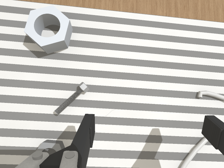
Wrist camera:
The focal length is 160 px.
- gripper axis vs the bolt: inside 3cm? Answer yes or no.
= No
- Give the straight-line distance between the nut at 45,20 and the tool tip. Use cm. Just the number.
= 14.3
- How far off is the bolt from whoever took this picture? Use cm. Just the number.
= 15.8
